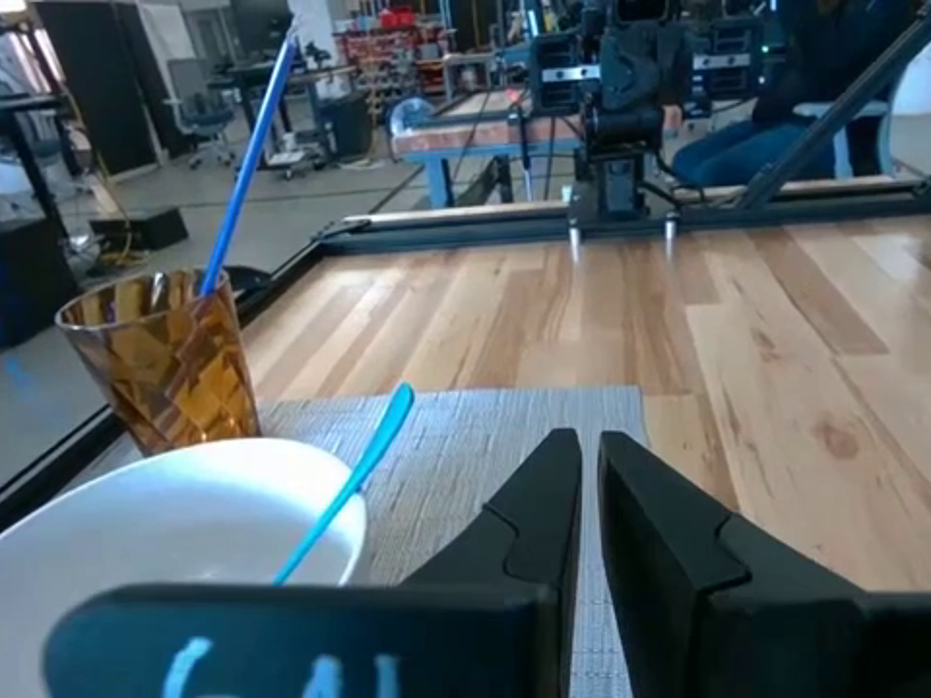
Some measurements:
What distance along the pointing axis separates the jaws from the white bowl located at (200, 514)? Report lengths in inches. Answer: 5.5
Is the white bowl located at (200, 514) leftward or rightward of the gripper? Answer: left
